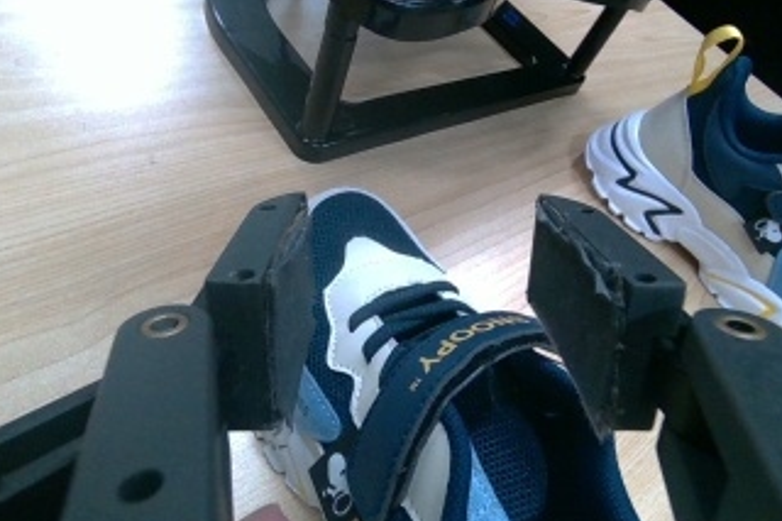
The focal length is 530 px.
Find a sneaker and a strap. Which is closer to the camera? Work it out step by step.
Sneaker: at (729, 177), depth ≈ 30.3 cm
Strap: at (477, 338), depth ≈ 14.8 cm
Compare the depths: 14.8 < 30.3
Answer: strap
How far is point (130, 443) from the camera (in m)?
0.054
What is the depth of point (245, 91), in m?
0.314
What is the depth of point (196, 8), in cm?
34.6
